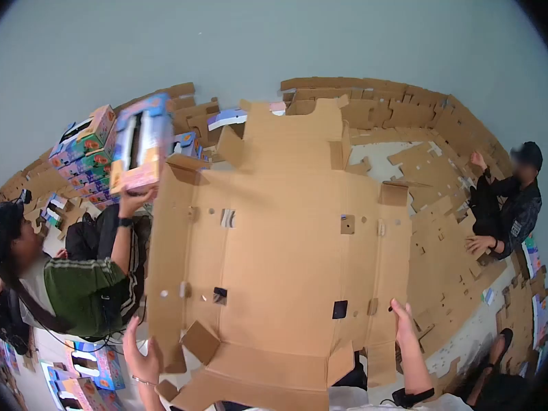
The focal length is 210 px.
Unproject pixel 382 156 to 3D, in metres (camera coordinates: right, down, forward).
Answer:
(0.746, -0.327, 1.272)

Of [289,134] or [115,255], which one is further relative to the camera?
[115,255]

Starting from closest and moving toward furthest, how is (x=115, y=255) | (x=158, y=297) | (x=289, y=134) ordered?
(x=158, y=297), (x=289, y=134), (x=115, y=255)

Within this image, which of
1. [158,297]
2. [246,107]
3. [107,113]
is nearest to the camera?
[158,297]

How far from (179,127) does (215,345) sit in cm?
123.4

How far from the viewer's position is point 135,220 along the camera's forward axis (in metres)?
0.82

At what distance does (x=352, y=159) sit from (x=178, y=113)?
1.15m

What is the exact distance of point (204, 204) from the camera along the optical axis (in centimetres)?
45.8

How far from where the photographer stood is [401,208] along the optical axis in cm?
43.4

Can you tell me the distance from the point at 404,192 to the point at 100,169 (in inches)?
51.16

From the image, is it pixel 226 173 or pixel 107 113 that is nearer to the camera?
pixel 226 173

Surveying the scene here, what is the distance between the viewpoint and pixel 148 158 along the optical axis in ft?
2.08

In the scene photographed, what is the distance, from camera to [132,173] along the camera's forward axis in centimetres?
63.0

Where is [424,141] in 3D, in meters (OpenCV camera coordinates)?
(1.346, -0.555, 1.454)

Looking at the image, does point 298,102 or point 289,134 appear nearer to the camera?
point 289,134

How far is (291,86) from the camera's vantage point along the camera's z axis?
44.12 inches

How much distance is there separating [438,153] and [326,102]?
160.0 centimetres

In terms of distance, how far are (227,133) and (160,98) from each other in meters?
0.46

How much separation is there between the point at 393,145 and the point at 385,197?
49.87 inches

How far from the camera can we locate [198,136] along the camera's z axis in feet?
4.05

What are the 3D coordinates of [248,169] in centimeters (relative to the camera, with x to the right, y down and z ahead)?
(-5.8, -8.0, 46.7)

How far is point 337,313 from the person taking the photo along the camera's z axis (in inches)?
14.58

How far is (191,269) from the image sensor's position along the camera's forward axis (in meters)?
0.43
